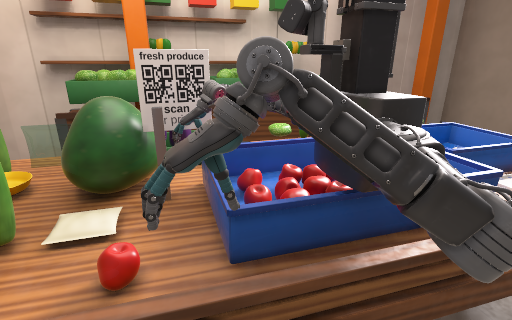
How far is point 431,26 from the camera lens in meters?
3.405

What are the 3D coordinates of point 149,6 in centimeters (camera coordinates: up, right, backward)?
(148.7, -103.2, -285.0)

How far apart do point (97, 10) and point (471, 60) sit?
4.443 m

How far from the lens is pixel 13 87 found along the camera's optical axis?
273.8 cm

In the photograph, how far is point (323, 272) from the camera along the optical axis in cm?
76.4

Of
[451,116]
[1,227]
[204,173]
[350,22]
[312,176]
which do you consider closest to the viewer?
[350,22]

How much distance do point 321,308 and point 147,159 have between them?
2.984 ft

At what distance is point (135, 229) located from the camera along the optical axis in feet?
3.483

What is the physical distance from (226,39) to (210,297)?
2.951 metres

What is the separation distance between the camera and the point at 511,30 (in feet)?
11.110

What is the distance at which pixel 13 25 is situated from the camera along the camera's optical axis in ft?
8.521

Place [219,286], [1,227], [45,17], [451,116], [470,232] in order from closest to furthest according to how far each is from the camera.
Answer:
[470,232] < [219,286] < [1,227] < [45,17] < [451,116]

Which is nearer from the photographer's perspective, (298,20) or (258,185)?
(298,20)

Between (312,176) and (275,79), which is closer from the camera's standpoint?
(275,79)

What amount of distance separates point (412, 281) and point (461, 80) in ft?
13.676

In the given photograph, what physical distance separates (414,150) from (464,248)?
13.9 cm

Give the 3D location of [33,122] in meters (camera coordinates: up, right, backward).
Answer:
(0.366, -2.172, -2.872)

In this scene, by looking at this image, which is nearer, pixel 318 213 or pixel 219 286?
pixel 219 286

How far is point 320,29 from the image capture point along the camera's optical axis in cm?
77.0

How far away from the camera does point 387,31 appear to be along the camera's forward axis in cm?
79.3

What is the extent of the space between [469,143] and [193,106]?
1806 mm

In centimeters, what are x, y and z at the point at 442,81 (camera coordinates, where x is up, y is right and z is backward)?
(111.0, 263.7, -415.9)

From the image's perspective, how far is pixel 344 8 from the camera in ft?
2.687
